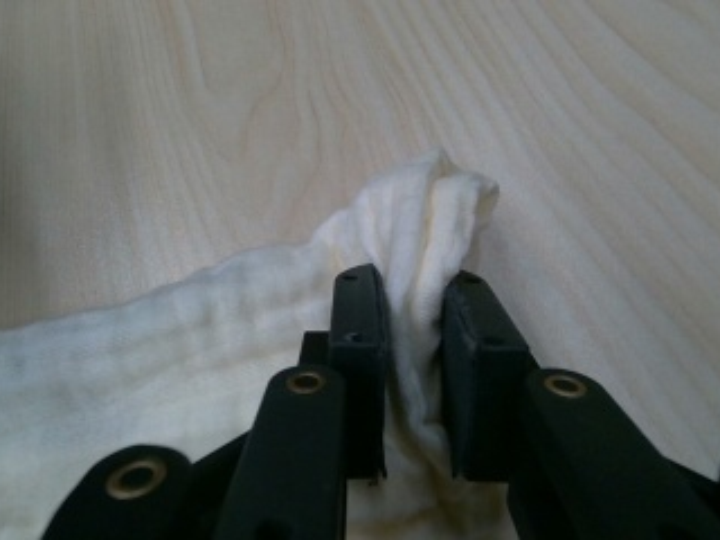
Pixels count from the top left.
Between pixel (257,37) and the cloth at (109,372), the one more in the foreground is the cloth at (109,372).
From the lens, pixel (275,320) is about 10 centimetres away.
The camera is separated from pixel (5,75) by 18 centimetres.
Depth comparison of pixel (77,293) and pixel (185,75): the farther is pixel (185,75).
